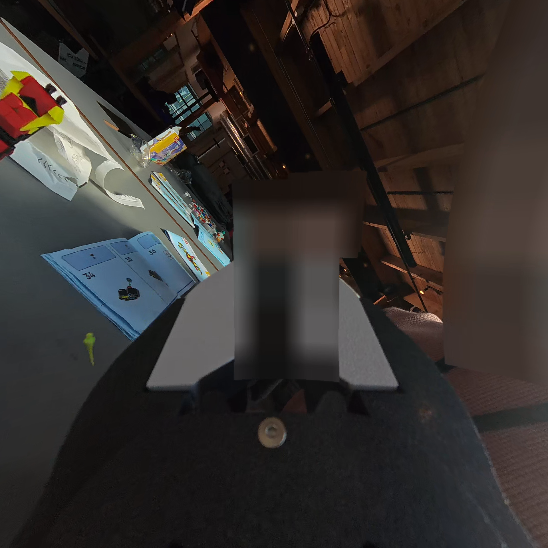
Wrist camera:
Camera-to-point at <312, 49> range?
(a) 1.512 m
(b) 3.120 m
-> (b)
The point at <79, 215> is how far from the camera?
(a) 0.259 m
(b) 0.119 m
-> (a)
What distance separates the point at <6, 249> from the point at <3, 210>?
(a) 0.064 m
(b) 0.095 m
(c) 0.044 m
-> (c)
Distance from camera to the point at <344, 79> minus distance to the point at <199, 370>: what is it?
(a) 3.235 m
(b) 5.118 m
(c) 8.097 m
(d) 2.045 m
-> (a)
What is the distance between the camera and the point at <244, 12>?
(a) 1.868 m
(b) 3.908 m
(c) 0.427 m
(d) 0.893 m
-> (b)
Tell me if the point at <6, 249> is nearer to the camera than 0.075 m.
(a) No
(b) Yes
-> (a)
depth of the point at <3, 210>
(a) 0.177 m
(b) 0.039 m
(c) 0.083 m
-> (a)
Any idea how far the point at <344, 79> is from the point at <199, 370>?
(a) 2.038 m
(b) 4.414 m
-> (b)
